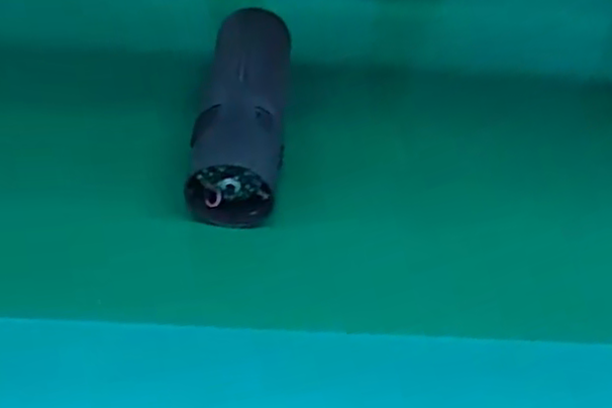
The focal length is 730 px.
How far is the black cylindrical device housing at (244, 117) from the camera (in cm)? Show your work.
Opposite edges: (254, 7), (226, 227)
Real size ≈ 14.8 cm
Size in the image = √((254 − 226)² + (227 − 7)²) = 222 px
Distance from the camera = focal length × real size ÷ size in the image = 730 × 14.8 ÷ 222 = 48.7 cm
